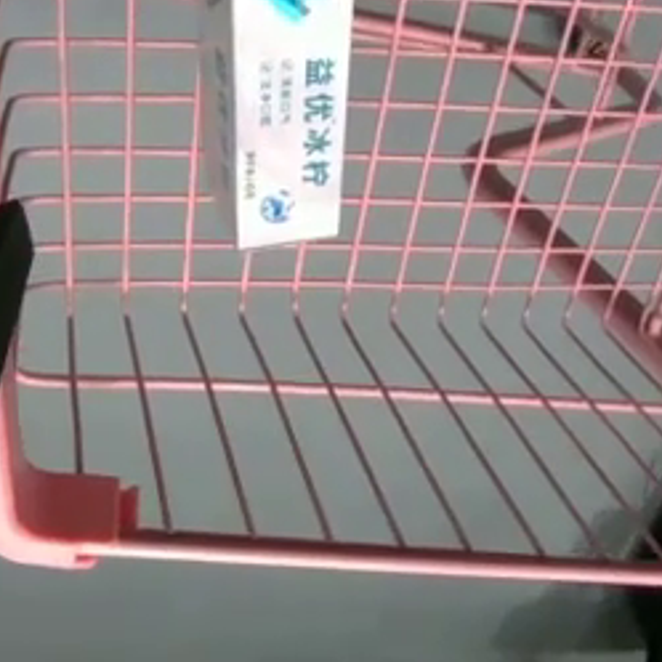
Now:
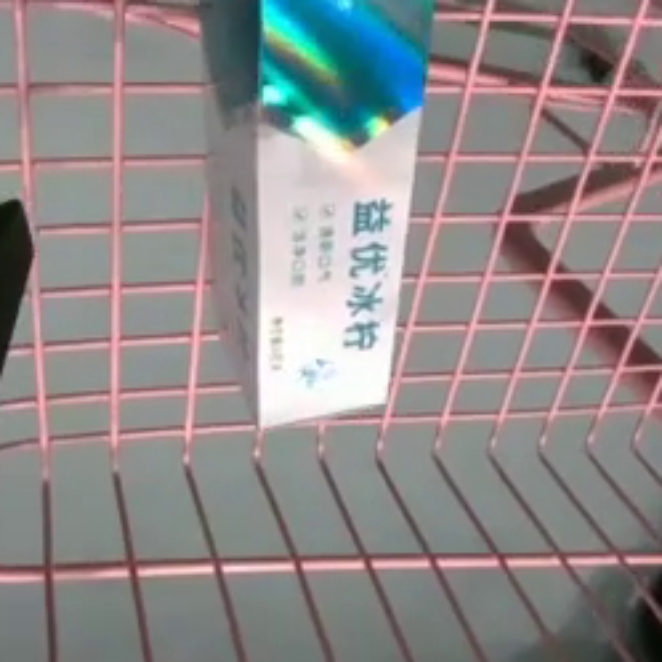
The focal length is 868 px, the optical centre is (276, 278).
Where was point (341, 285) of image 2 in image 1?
[298, 128]
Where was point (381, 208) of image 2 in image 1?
[326, 65]
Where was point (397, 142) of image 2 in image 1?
[336, 11]
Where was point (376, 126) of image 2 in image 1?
out of view
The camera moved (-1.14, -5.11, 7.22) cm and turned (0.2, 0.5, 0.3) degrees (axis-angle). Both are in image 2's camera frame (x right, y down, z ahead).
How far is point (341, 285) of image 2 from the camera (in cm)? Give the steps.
Same point in image 1: (298, 128)
Lens distortion: small
Without the rotation = (298, 128) rotated by (-0.2, -0.5, -0.3) degrees = (290, 131)
Disparity in y = 131 - 285 = -154 px
Pixels from centre = 131 - 278 = -147 px
Depth = (focal length * move down - pixels from centre * move ahead) / disparity = (868 * (-5.11) - (-147) * 7.22) / (-154) = (-4435.48 - (-1061.34)) / (-154) = -3374.14 / (-154) = 21.9 cm
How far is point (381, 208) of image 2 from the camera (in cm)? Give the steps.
Same point in image 1: (326, 65)
Lens distortion: small
Without the rotation = (326, 65) rotated by (-0.2, -0.5, -0.3) degrees = (317, 68)
Disparity in y = 68 - 208 = -140 px
Pixels from centre = 68 - 278 = -210 px
Depth = (focal length * move down - pixels from centre * move ahead) / disparity = (868 * (-5.11) - (-210) * 7.22) / (-140) = (-4435.48 - (-1516.2)) / (-140) = -2919.28 / (-140) = 20.9 cm
